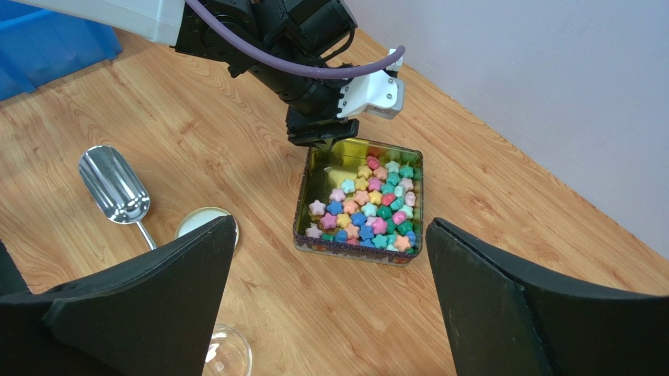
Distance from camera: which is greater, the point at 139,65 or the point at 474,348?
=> The point at 139,65
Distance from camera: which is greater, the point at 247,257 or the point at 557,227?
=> The point at 557,227
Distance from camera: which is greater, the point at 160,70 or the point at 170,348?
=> The point at 160,70
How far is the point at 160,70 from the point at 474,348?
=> 0.671 m
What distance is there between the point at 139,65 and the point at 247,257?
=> 0.423 m
